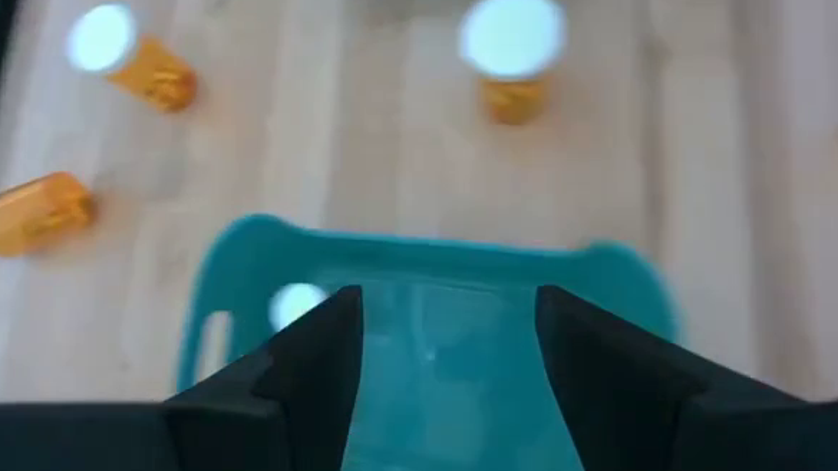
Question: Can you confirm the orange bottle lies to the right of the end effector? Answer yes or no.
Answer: No.

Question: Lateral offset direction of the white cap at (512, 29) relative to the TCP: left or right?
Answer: The white cap at (512, 29) lies to the gripper's right.

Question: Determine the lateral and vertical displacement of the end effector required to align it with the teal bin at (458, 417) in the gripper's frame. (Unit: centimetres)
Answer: Aiming the tool tip at the teal bin without moving forward requires 1.6 cm to the right and 12.6 cm down.

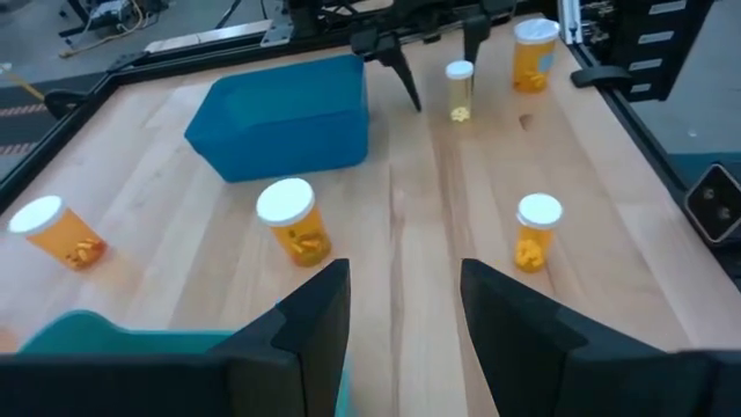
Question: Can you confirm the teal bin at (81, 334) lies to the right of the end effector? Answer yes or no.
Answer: No.

